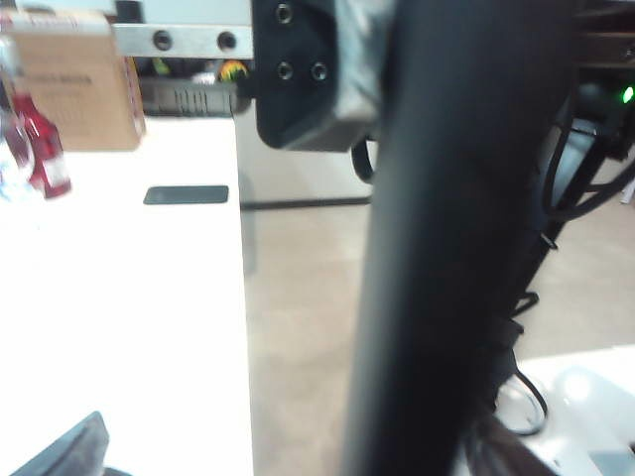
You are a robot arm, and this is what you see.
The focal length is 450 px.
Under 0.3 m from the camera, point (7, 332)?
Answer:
No
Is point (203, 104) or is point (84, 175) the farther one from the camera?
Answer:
Point (203, 104)
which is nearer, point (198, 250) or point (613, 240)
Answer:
Point (198, 250)
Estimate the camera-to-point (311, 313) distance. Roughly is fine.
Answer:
1.76 m
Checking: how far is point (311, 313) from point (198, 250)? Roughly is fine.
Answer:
1.04 m
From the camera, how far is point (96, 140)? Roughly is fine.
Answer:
1.08 m
